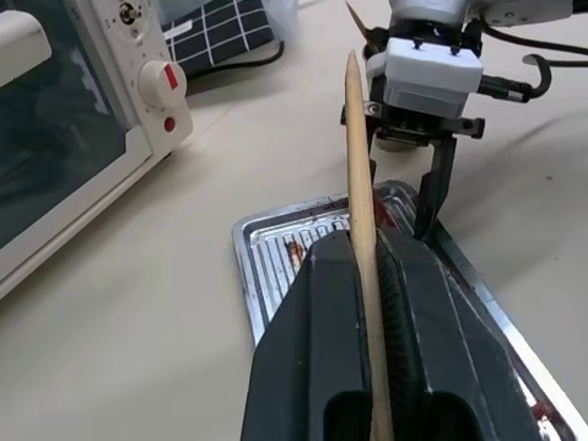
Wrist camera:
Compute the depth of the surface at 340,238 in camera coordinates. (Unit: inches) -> 3.5in.
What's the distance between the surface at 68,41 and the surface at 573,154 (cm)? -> 38.2cm.
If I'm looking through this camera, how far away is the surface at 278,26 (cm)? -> 60.1cm.
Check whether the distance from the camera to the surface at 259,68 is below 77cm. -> Yes.
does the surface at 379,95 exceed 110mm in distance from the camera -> Yes.
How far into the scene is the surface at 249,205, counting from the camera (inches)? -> 14.9in.
